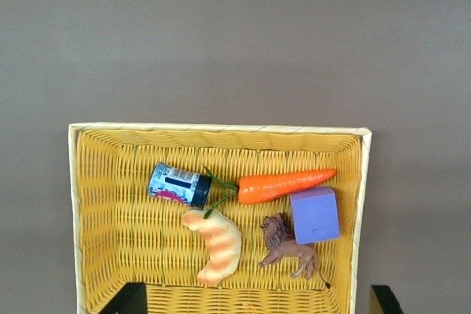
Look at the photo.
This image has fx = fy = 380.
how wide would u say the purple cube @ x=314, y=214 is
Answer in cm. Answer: approx. 6.2 cm
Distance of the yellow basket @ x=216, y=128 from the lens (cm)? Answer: approx. 47.7 cm
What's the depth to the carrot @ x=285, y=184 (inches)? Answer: approx. 20.9 in
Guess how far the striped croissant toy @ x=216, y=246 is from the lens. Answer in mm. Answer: approx. 532 mm
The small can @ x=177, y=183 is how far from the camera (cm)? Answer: approx. 51.0 cm
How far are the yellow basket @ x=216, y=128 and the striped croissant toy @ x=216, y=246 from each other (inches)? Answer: approx. 6.8 in
